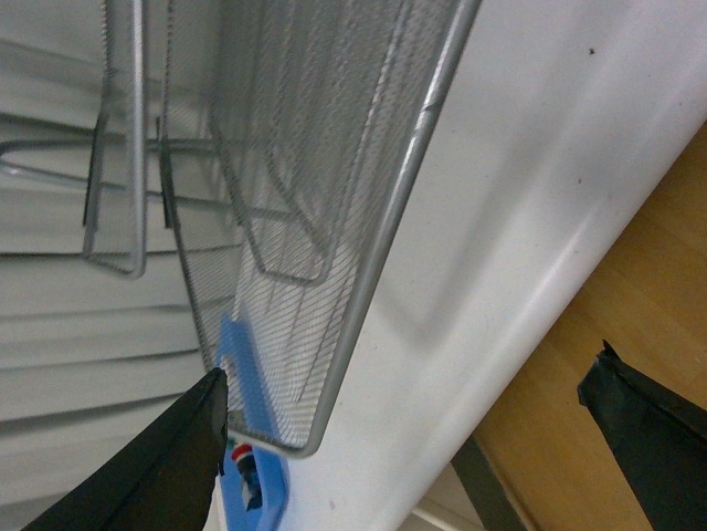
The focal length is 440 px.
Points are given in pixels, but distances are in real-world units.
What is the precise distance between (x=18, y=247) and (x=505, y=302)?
580 mm

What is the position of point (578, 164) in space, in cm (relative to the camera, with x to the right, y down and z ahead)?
(9.2, -4.4, 17.9)

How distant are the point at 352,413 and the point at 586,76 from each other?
285mm

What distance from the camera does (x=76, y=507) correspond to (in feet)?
0.205

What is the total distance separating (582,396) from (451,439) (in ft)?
0.538

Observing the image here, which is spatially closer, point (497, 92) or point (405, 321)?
point (497, 92)

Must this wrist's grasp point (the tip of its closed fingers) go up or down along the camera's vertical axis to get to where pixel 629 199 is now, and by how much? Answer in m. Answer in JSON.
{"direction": "up", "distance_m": 0.049}

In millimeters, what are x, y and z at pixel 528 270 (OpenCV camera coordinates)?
(80, 0, 201)

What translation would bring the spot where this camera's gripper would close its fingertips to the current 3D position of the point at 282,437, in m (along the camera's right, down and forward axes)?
(-0.042, 0.057, 0.108)

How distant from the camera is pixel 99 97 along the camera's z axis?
0.474 m

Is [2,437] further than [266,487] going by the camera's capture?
Yes

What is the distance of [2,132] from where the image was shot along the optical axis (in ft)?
1.493

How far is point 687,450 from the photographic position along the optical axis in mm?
74

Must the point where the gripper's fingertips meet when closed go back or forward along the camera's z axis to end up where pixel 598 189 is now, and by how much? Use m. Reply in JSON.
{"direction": "forward", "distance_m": 0.071}

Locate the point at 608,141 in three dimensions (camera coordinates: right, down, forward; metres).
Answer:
(0.097, -0.050, 0.168)

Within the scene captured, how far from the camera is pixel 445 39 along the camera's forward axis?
0.102m

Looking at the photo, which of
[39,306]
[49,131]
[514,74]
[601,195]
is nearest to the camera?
[601,195]

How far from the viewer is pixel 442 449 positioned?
0.861 ft

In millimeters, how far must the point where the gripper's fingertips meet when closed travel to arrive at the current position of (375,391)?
237

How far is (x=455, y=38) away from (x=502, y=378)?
0.567 feet

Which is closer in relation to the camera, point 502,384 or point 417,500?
point 502,384

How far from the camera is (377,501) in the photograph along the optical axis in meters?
0.328

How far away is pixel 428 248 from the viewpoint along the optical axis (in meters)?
0.268

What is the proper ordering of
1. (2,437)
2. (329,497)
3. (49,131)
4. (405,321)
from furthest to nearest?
(2,437), (49,131), (329,497), (405,321)

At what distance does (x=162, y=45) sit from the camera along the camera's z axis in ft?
1.550

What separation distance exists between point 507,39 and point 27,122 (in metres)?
0.493

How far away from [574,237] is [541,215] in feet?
0.065
